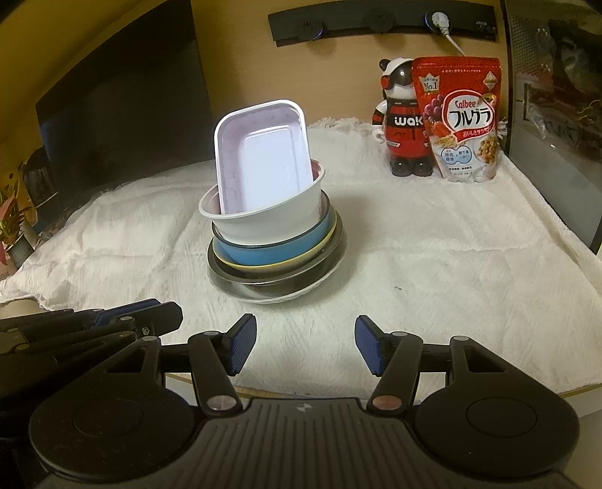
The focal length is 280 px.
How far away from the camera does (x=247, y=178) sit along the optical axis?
0.35 m

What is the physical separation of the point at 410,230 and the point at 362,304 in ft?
0.52

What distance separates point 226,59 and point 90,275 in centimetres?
58.9

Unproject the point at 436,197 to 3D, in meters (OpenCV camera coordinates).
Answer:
(0.237, -0.098, 0.452)

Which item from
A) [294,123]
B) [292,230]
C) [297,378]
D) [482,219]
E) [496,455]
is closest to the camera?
[496,455]

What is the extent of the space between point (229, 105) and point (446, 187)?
0.54 m

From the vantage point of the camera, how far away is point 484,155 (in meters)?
0.44

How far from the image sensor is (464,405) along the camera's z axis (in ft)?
0.16

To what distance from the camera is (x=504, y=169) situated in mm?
461

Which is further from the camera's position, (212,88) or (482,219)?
(212,88)

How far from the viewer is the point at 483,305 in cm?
25.6

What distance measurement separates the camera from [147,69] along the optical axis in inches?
18.32

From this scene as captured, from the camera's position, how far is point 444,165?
1.562 feet

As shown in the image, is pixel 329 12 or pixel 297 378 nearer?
pixel 297 378

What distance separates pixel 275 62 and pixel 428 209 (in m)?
0.47

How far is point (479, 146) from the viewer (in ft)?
1.41

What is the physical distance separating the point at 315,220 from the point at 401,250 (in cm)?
13.7

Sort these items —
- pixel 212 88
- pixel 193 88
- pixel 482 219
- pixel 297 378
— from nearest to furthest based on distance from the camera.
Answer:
1. pixel 297 378
2. pixel 482 219
3. pixel 193 88
4. pixel 212 88

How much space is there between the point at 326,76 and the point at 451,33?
31.0 cm

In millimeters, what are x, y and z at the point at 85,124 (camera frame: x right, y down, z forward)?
(-603, -356, 545)

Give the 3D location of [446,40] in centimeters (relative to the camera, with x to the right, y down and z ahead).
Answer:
(31.2, -46.1, 41.8)

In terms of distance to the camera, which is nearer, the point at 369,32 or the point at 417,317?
the point at 417,317

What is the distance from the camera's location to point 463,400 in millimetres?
51
